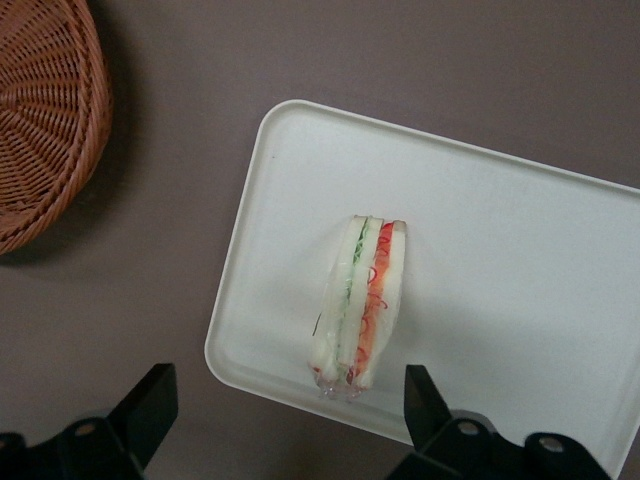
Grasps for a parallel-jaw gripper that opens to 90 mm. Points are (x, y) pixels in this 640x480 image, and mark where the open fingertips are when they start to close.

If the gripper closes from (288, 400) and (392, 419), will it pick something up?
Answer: No

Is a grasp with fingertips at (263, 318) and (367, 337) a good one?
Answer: No

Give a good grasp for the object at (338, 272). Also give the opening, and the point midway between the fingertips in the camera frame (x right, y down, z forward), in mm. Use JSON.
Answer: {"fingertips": [[312, 291], [410, 315]], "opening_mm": 79, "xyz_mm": [30, 45, 303]}

